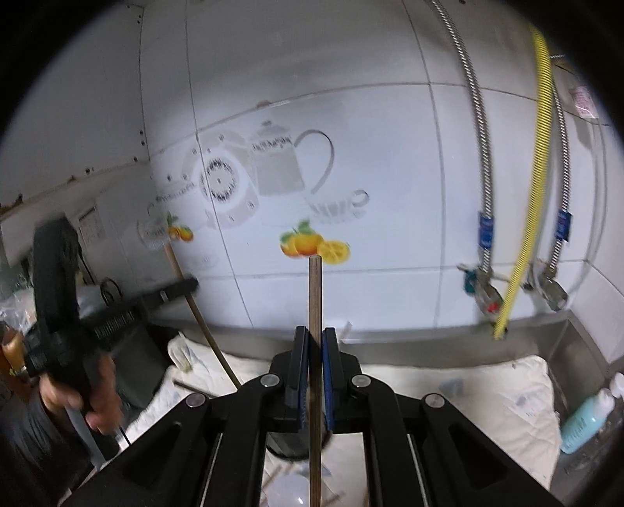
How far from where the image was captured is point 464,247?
28.3 centimetres

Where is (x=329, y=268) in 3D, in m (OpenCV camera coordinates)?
(0.023, -0.001, 0.348)

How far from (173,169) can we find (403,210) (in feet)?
1.193

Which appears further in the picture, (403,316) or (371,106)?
(403,316)

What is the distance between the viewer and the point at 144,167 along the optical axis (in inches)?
13.18

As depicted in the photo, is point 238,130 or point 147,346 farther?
point 147,346

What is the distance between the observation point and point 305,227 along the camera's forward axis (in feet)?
1.071

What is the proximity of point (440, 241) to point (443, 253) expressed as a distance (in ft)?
0.060

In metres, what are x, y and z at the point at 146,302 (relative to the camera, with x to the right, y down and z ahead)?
(-0.124, 0.025, 0.145)

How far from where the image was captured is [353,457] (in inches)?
10.88

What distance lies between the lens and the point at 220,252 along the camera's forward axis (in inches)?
14.95

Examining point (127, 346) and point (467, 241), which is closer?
point (467, 241)

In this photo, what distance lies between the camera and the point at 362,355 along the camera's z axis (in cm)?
37.5

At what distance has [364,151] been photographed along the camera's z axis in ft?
0.861

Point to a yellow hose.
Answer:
(534,195)

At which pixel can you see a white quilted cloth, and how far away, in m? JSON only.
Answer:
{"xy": [488, 390], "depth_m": 0.294}

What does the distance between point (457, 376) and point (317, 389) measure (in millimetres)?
350

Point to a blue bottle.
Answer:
[585, 421]

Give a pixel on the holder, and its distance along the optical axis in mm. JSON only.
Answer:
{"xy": [289, 449], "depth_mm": 261}

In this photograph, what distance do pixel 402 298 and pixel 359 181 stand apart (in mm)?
182

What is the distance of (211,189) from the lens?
331mm

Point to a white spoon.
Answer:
[289, 491]
